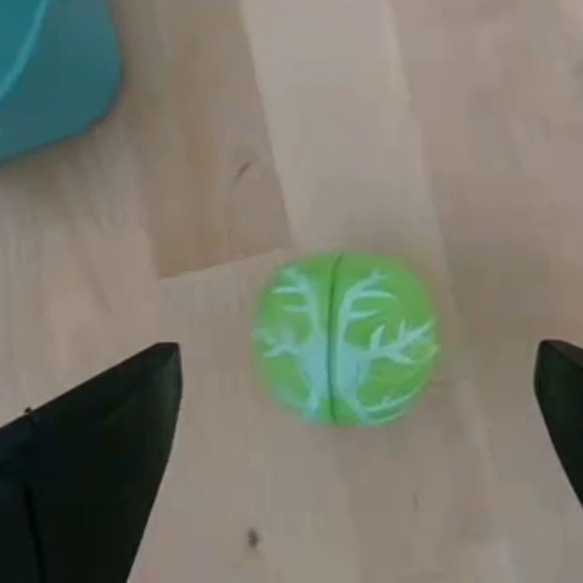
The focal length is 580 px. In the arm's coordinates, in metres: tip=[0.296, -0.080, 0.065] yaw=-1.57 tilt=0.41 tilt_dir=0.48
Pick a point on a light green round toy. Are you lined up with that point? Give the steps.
Light green round toy: at (344, 344)
Spot straight below the gripper: (373, 339)
Offset right in the image ≈ -0.007 m
Offset up in the image ≈ -0.001 m
Image right, in the arm's axes = (cos(yaw), sin(yaw)) = (cos(-1.57), sin(-1.57)) = (0.001, -1.000)
Image up, in the arm's axes = (-sin(yaw), cos(yaw)) = (1.000, 0.001)
Move = offset right × image right + offset up × image up = -0.007 × (0.001, -1.000) + (-0.001) × (1.000, 0.001) = (-0.001, 0.007) m
Goal = tip + move = (0.296, -0.080) + (-0.001, 0.007) = (0.295, -0.073) m
Length of the move = √((-0.001)² + 0.007²) = 0.007 m
Lined up (within 0.02 m)? 0.007 < 0.02, so yes
